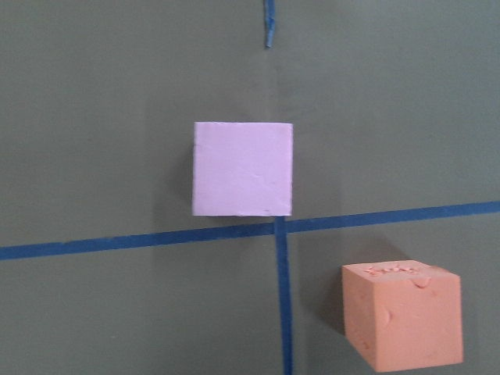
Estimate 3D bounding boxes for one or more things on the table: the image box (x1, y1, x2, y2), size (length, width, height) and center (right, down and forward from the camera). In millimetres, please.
pink cube: [342, 260, 463, 372]; [61, 61, 64]; [107, 88, 267] mm

